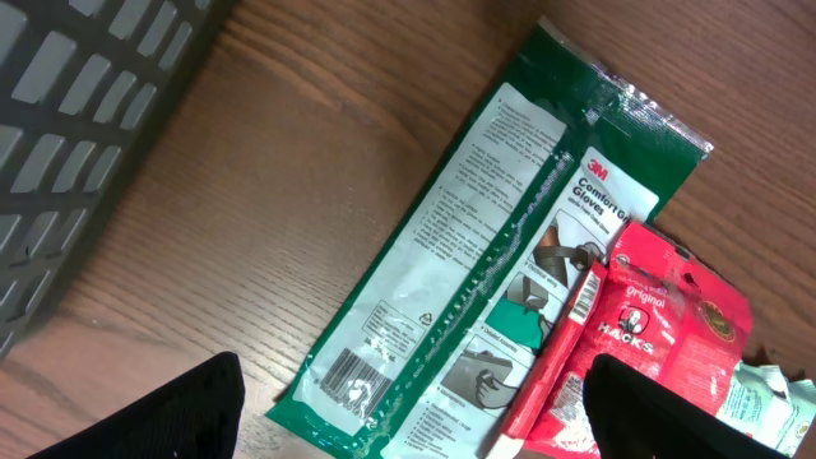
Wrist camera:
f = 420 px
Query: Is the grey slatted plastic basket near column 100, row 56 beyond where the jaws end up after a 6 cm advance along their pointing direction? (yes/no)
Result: yes
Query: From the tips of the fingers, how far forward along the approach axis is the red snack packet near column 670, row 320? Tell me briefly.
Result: 12.8 cm.
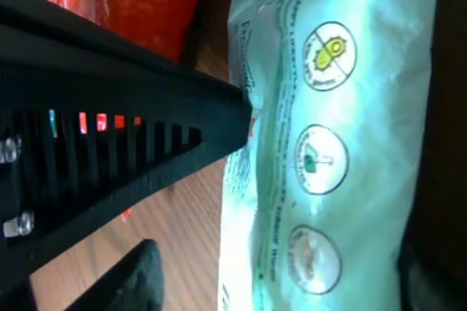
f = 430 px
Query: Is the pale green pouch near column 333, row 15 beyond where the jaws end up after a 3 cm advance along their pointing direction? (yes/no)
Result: no
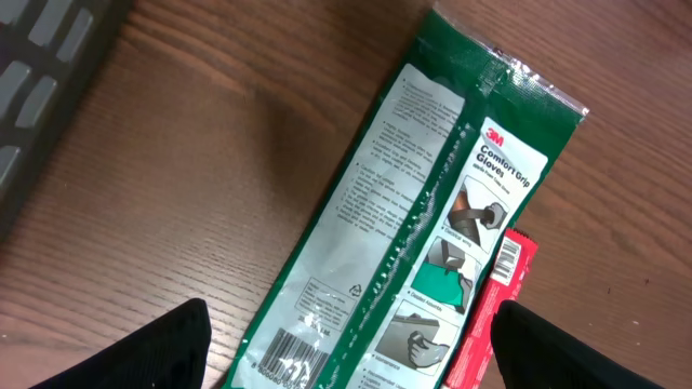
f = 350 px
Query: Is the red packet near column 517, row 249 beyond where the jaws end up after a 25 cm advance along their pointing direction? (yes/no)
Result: no
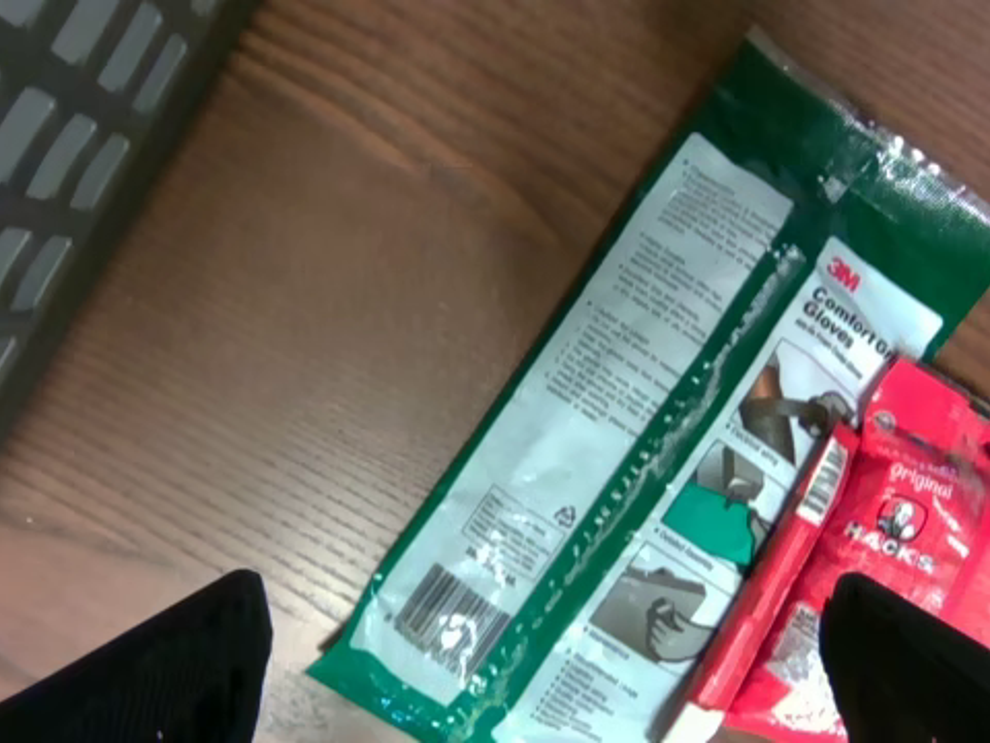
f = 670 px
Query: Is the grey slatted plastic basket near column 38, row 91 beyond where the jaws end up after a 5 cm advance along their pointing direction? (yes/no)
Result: yes
